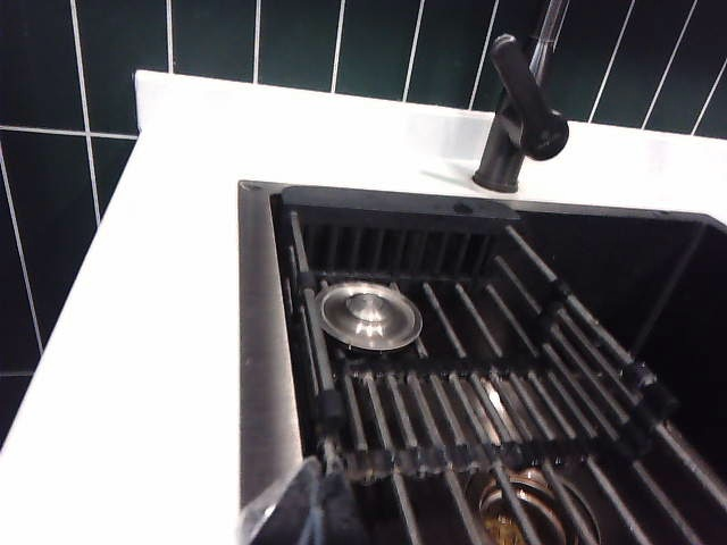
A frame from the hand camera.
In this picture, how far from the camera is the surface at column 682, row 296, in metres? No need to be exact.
around 0.56 metres
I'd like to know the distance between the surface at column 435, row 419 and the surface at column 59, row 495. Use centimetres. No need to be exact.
around 22 centimetres
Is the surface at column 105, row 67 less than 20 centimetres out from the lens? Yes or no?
no
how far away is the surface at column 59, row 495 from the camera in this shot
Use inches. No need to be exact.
around 7 inches
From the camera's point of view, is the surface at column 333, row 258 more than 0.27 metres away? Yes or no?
yes
